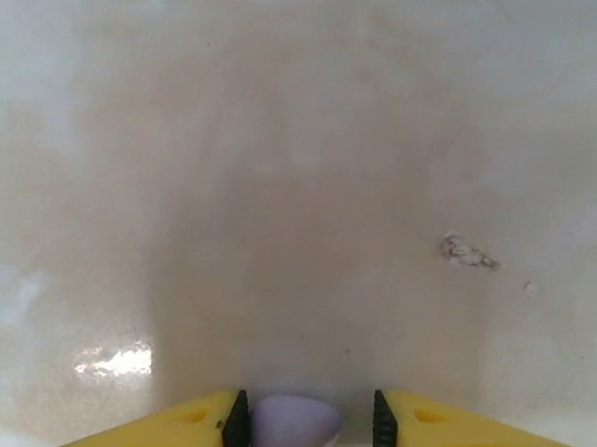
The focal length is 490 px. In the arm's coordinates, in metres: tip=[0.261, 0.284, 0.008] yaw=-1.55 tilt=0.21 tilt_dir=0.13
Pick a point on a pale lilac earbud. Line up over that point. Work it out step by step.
Pale lilac earbud: pixel (291, 424)
Spot straight below the gripper: (313, 414)
Offset right in the image ≈ -0.004 m
Offset up in the image ≈ 0.001 m
Image right, in the arm's axes = (cos(yaw), sin(yaw)) = (cos(-1.55), sin(-1.55)) = (0.021, -1.000)
Image up, in the arm's axes = (-sin(yaw), cos(yaw)) = (1.000, 0.021)
Move = offset right × image right + offset up × image up = -0.004 × (0.021, -1.000) + 0.001 × (1.000, 0.021) = (0.001, 0.004) m
Goal = tip + move = (0.261, 0.284) + (0.001, 0.004) = (0.262, 0.288) m
Distance to move = √(0.001² + 0.004²) = 0.004 m
Already lined up (within 0.02 m)? 0.004 < 0.02, so yes
